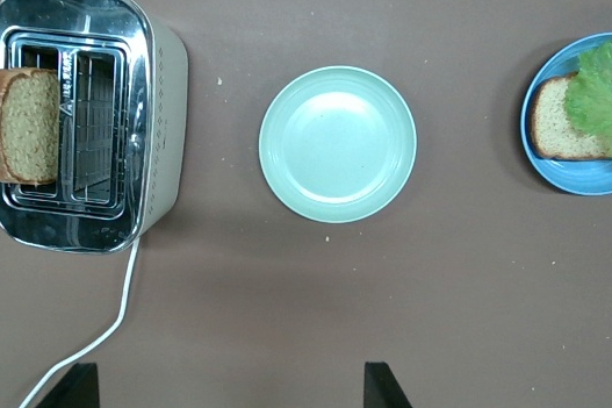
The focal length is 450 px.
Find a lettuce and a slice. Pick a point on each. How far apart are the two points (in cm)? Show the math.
Lettuce: pixel (606, 91), depth ~ 52.6 cm
Slice: pixel (558, 134), depth ~ 55.6 cm
Gap in the image plane ~ 5.9 cm
Depth gap = 55.6 - 52.6 = 3.0 cm
Straight-line distance = sqrt(gap in the image plane**2 + depth gap**2) = sqrt(5.9**2 + 3.0**2) = 6.6 cm
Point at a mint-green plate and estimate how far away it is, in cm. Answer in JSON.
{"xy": [338, 145], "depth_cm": 58.6}
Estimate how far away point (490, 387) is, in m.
0.653
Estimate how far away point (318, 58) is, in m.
0.573
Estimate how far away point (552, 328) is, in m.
0.631
